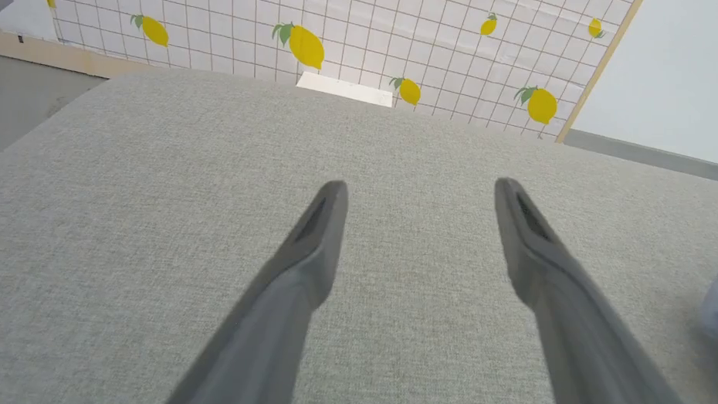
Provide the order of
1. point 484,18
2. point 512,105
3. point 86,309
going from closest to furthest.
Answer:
point 86,309, point 484,18, point 512,105

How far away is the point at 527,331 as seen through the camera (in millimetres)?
211

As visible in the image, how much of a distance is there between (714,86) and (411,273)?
1.235 metres

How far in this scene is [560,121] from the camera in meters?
0.845

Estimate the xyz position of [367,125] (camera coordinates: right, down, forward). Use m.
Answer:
(0.007, -0.070, 0.348)

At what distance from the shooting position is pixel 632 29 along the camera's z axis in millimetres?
846

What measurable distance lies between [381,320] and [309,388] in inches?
1.84

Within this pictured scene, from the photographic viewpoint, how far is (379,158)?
311 mm

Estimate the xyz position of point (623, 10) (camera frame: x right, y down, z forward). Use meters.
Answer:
(0.527, -0.382, 0.671)

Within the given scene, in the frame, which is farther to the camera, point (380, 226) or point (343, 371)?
point (380, 226)

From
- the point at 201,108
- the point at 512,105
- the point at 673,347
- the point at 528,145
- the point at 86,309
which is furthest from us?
the point at 512,105

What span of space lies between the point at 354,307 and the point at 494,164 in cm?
19.9

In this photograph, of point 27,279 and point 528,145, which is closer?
point 27,279

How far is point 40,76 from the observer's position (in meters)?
0.872

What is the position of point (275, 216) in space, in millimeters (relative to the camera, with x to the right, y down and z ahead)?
(-51, 8, 246)

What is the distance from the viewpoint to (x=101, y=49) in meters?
0.853

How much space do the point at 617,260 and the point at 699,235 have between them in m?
0.127

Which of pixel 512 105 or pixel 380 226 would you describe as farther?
pixel 512 105

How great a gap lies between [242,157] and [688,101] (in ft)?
4.090

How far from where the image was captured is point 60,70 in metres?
0.898

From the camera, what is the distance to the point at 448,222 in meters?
0.264

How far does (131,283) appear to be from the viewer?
0.204m

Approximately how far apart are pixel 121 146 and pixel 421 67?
0.651m
